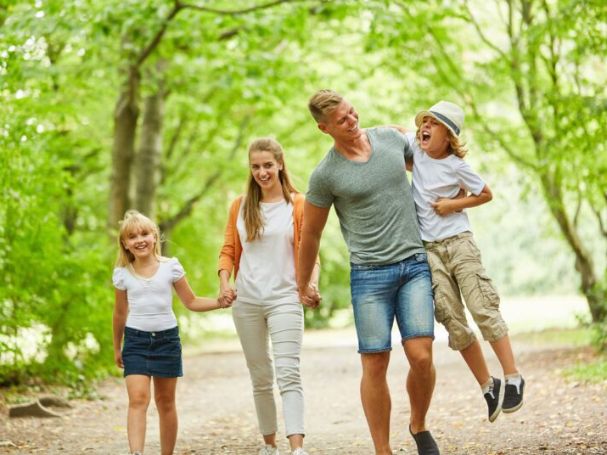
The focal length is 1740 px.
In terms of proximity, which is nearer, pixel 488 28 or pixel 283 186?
pixel 283 186

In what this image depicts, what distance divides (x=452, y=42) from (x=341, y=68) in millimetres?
10986

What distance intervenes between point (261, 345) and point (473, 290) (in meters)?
1.95

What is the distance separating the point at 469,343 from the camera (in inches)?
402

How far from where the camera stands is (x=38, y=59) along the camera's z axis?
72.2 ft

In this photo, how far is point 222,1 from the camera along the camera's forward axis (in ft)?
105

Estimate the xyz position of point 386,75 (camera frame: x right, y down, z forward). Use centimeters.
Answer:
(175, -320, 3665)

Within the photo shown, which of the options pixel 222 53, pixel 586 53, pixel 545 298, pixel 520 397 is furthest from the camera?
pixel 545 298

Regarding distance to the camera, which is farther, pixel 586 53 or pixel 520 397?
pixel 586 53

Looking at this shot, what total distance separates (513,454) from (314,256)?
6.57 feet

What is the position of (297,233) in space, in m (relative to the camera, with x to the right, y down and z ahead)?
(-0.04, 0.04, 11.07)

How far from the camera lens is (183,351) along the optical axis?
37629mm

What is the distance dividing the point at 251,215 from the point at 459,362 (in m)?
16.7

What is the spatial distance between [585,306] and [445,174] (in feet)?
157

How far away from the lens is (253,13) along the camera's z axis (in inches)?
1017

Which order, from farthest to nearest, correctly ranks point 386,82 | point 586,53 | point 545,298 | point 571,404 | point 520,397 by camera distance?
point 545,298, point 386,82, point 586,53, point 571,404, point 520,397

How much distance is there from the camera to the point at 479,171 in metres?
34.2

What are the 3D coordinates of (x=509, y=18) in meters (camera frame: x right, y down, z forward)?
(3.54, -3.59, 29.88)

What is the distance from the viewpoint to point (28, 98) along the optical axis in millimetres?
17755

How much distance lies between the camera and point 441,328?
4734cm

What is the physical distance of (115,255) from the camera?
25.1 m

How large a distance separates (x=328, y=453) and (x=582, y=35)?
29.1ft

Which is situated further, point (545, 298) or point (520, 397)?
point (545, 298)
